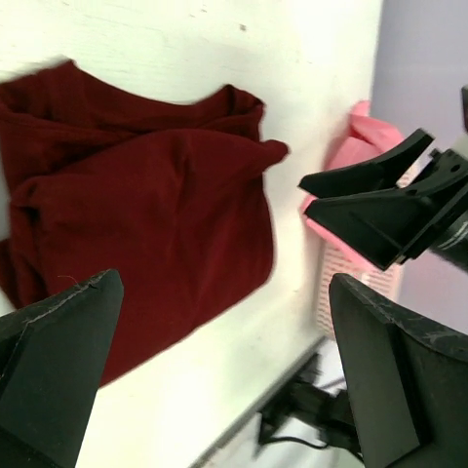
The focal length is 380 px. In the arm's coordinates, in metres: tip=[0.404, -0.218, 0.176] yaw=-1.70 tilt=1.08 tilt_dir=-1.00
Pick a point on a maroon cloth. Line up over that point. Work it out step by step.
Maroon cloth: at (137, 185)
Spot straight below the gripper: (59, 234)
Offset right in the image ≈ 0.055 m
Offset up in the image ≈ 0.021 m
Image right, in the arm's axes = (cos(yaw), sin(yaw)) = (cos(-1.70), sin(-1.70)) = (-0.129, -0.992)
Image up, in the arm's axes = (-sin(yaw), cos(yaw)) = (0.992, -0.129)
Move = offset right × image right + offset up × image up = 0.055 × (-0.129, -0.992) + 0.021 × (0.992, -0.129) = (0.014, -0.057) m
New position = tip + move = (0.404, -0.218) + (0.014, -0.057) = (0.418, -0.275) m
Length of the move = √(0.014² + (-0.057)²) = 0.059 m
Lined up already (within 0.02 m)? 0.059 ≥ 0.02, so no
